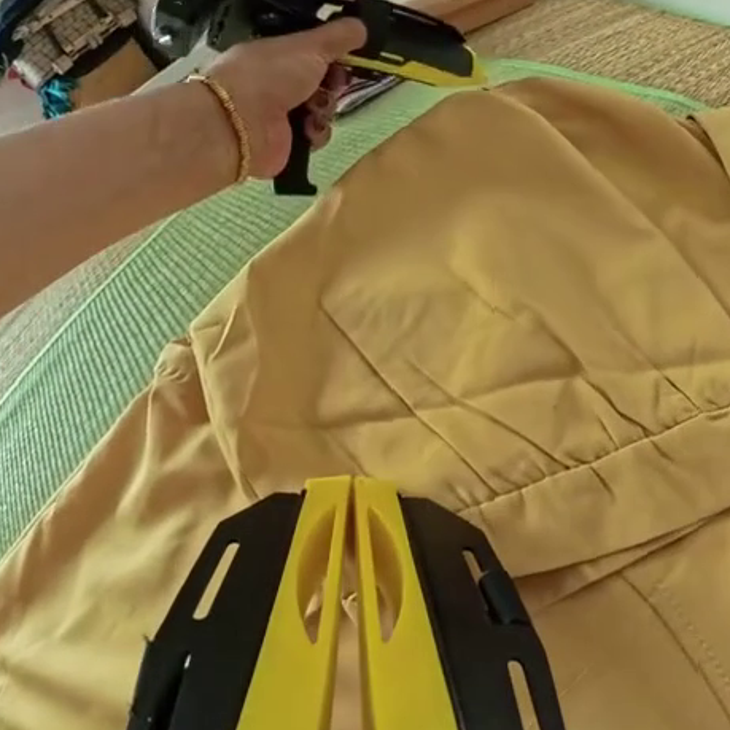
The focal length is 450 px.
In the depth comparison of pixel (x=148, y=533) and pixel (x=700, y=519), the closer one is pixel (x=700, y=519).
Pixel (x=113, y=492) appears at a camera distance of 10.5 inches.
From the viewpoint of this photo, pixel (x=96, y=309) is 18.2 inches away.
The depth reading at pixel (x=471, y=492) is 7.2 inches.
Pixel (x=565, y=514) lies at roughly 6.4 inches from the camera.
